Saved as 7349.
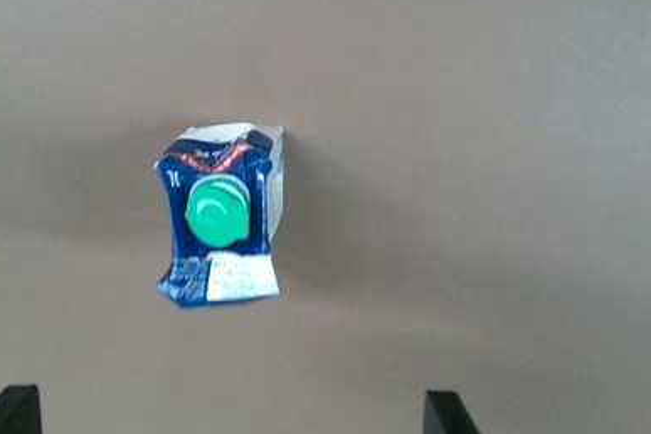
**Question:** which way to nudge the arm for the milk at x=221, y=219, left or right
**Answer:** left

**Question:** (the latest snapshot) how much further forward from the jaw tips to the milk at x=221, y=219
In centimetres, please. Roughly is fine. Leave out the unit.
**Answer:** 16

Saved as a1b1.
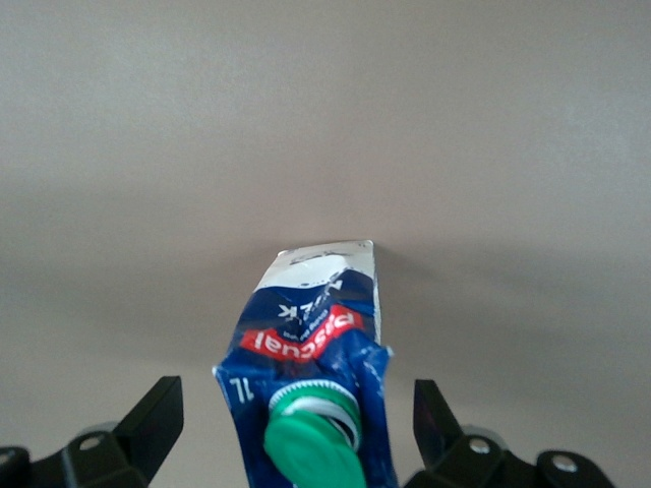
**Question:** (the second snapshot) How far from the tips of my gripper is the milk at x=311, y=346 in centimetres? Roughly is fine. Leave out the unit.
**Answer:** 3

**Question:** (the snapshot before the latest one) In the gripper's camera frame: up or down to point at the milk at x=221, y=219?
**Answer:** up

